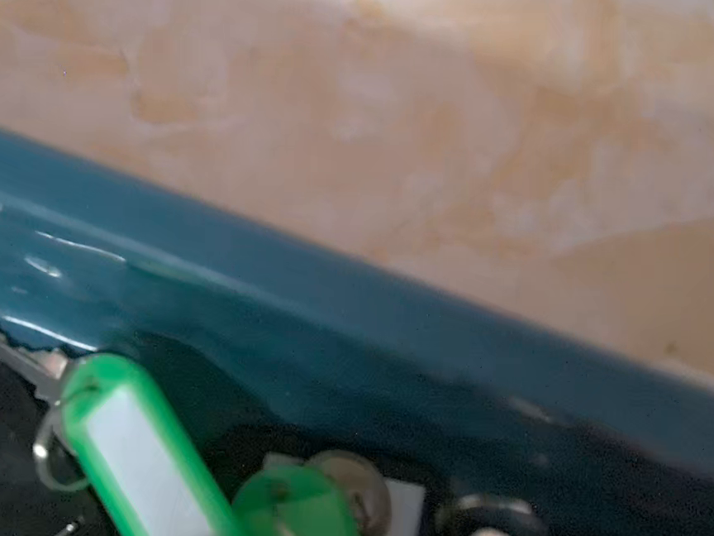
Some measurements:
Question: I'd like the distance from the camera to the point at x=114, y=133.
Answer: 108 mm.

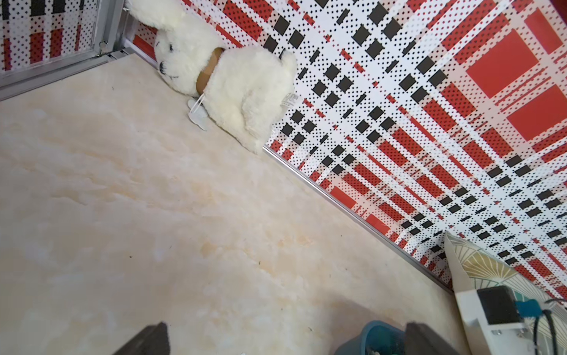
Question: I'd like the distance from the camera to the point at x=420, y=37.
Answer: 410 mm.

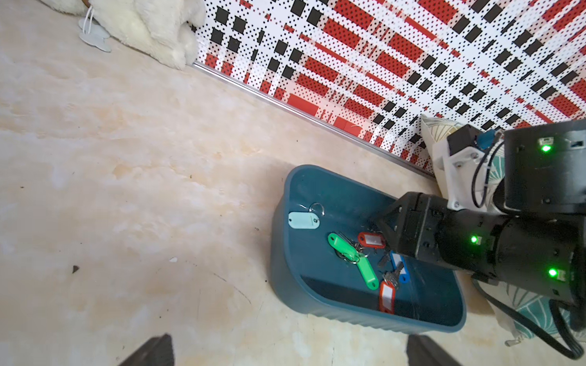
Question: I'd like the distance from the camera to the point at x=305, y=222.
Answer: 355 mm.

